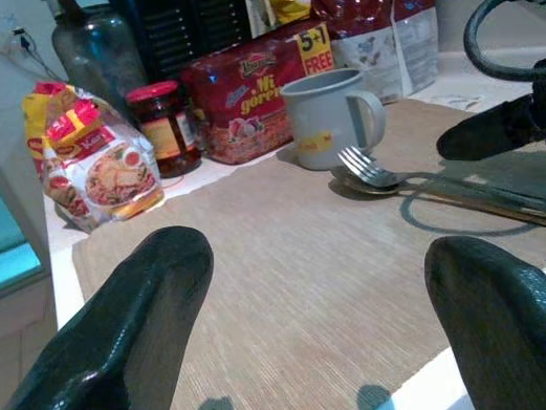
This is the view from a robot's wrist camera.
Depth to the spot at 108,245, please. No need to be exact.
About 39cm.
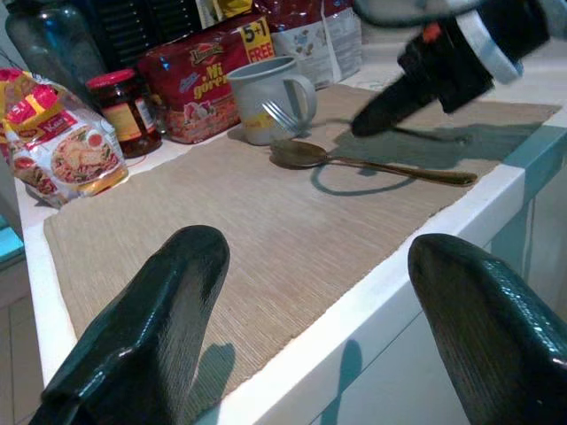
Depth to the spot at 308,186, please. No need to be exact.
About 31cm.
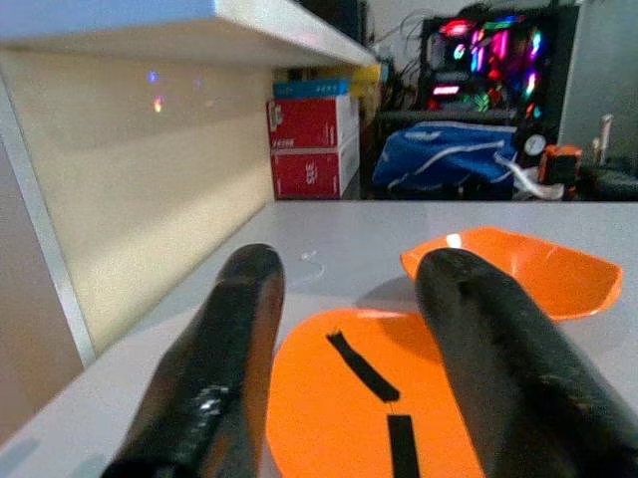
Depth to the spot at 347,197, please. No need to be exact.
About 86cm.
